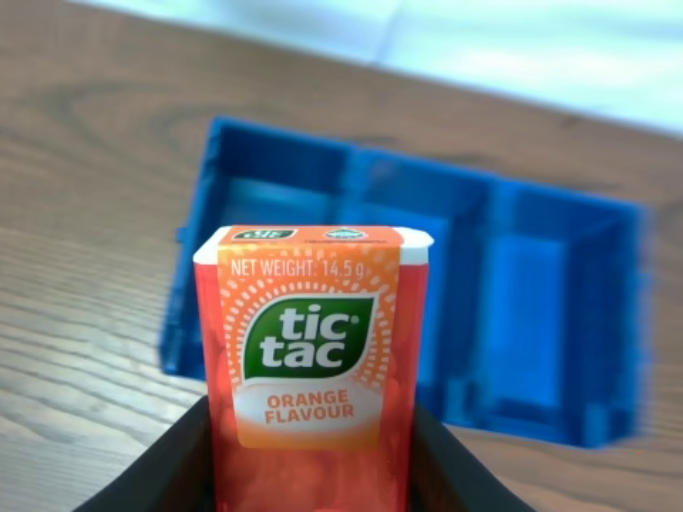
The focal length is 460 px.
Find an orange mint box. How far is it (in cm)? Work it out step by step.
Pixel: (313, 289)
Endpoints: (208, 369), (416, 369)
Apparent size = 416 - 208 = 208 px
Real size: about 3.5 cm
Depth = focal length * real size / apparent size = 460 * 3.5 / 208 = 7.7 cm
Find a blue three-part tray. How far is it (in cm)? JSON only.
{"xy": [531, 357], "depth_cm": 36.4}
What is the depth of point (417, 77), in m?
0.42
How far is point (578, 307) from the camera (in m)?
0.35
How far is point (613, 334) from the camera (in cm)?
30.6
